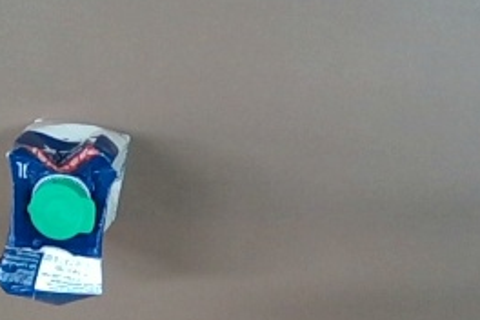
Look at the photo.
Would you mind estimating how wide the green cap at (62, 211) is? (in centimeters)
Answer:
It measures about 3.5 centimeters.
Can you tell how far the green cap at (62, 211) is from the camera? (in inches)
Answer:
Its depth is about 14.4 inches.
